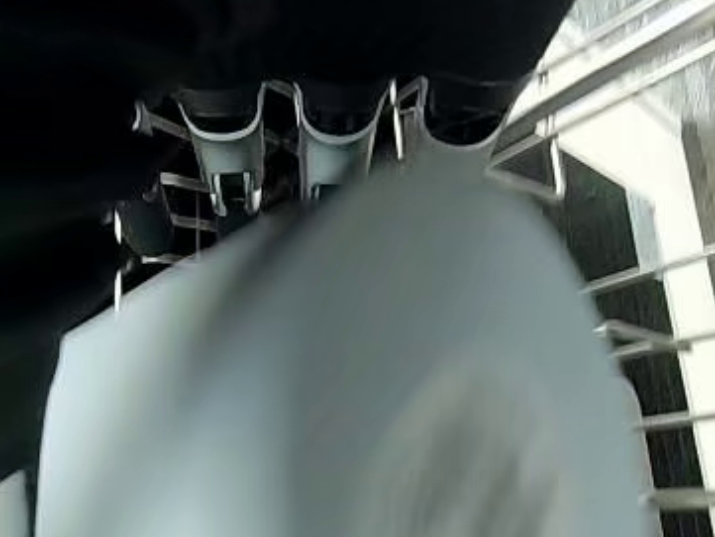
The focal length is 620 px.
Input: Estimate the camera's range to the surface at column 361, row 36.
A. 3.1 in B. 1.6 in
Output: A. 3.1 in
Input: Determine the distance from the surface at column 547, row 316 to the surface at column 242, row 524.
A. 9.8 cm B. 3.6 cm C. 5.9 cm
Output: C. 5.9 cm
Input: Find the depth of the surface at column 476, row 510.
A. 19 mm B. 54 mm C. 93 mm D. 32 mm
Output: C. 93 mm
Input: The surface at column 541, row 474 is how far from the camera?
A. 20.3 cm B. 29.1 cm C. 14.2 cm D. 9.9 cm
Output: D. 9.9 cm
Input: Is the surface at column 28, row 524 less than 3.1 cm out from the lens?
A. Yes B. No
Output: B. No
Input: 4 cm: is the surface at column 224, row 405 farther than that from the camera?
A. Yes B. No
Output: A. Yes
